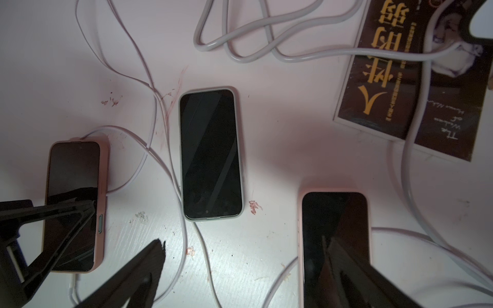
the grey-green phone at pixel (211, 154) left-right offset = left 0.041 m
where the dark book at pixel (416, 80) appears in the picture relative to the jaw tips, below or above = above
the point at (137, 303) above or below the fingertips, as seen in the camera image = below
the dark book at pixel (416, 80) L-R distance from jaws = right 0.201 m
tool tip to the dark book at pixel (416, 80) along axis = 0.154 m
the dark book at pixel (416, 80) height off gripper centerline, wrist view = up 0.067 m
